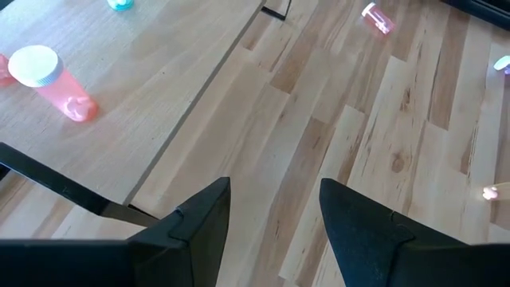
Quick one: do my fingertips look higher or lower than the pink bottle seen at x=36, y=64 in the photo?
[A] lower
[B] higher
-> A
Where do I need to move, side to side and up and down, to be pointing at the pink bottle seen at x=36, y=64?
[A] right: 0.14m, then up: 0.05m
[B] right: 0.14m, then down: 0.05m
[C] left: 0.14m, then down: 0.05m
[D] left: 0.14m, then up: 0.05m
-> D
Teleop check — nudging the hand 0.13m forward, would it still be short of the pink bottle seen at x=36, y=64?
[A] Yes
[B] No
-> B
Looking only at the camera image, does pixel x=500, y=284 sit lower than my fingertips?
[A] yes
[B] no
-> A
